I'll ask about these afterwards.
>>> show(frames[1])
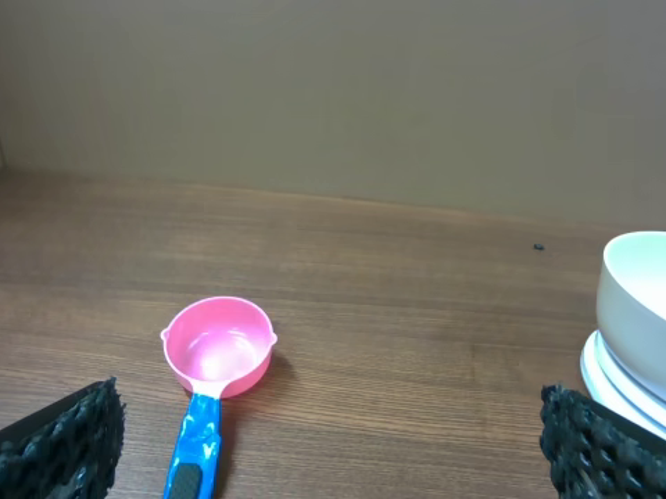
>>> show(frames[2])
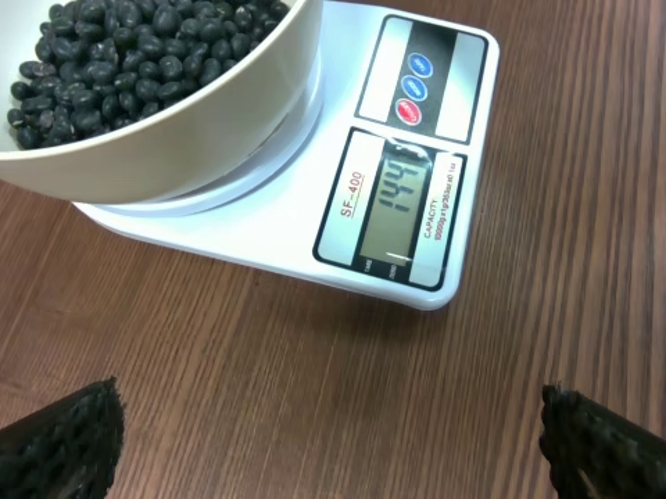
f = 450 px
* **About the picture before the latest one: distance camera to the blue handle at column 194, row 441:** 10.0 in
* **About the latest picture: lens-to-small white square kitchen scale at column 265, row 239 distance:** 7.7 in
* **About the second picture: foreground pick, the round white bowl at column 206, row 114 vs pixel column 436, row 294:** the round white bowl at column 206, row 114
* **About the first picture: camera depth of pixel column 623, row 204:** 23.2 in
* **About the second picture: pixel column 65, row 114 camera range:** 7.4 in
